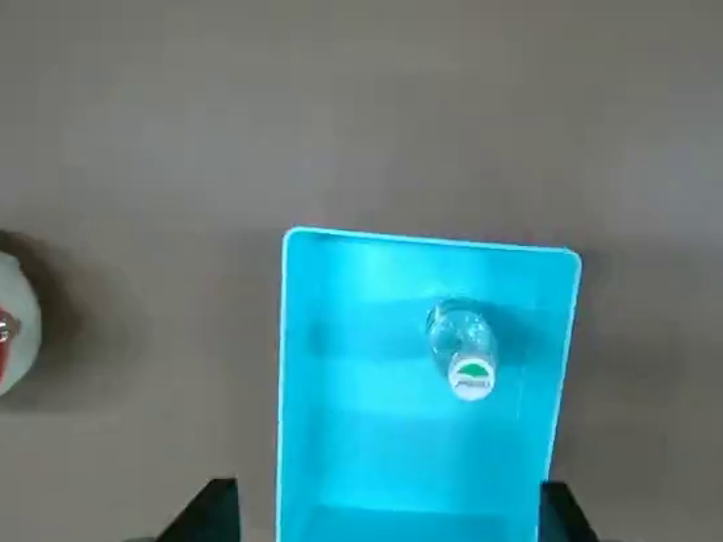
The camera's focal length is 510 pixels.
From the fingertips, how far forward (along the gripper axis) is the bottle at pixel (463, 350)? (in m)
0.211

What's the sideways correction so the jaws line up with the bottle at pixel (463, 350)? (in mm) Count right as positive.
36

